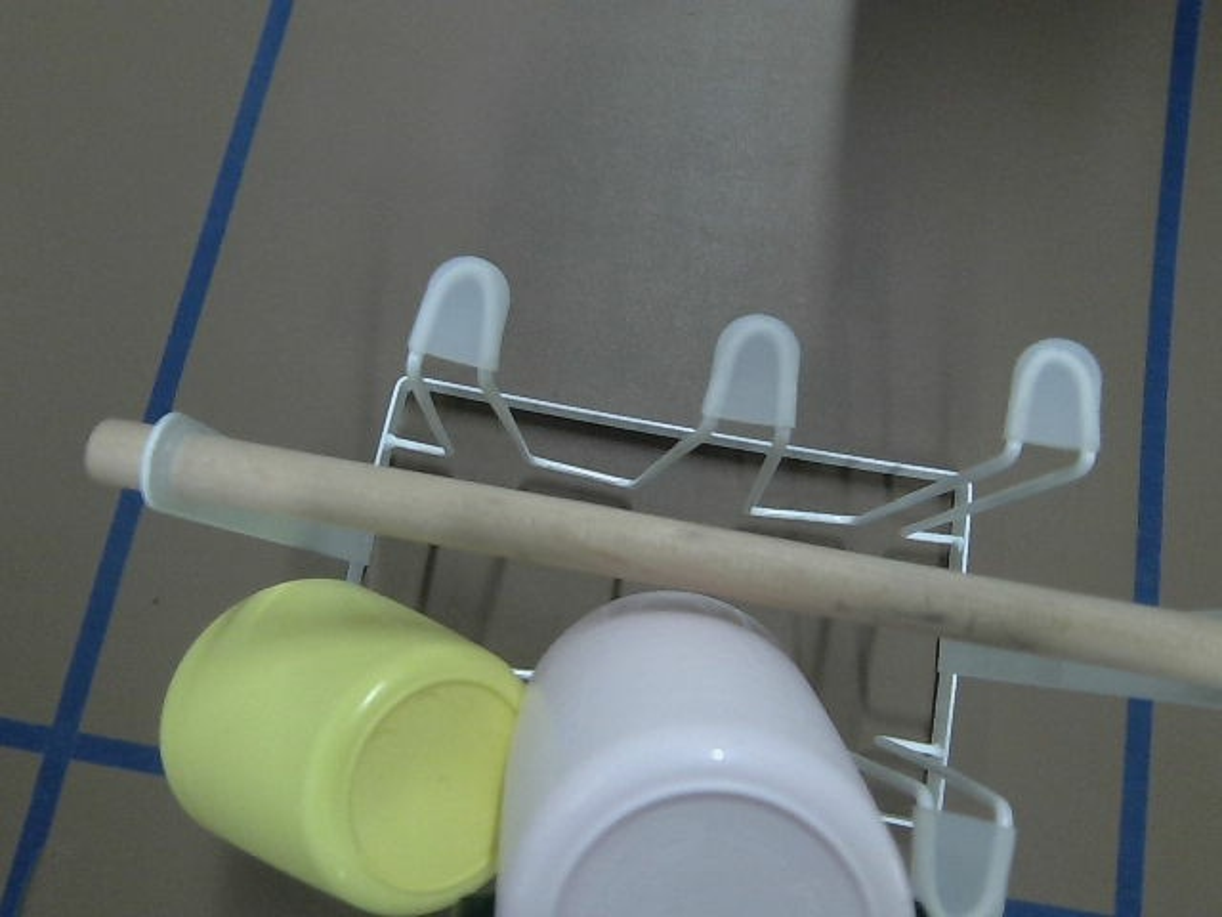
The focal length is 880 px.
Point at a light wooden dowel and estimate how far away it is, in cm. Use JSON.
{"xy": [631, 556], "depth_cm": 17.2}
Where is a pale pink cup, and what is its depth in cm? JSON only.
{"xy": [724, 805], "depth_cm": 15.5}
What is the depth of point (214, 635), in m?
0.235
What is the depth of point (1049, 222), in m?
0.378
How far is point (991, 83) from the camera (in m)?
0.391
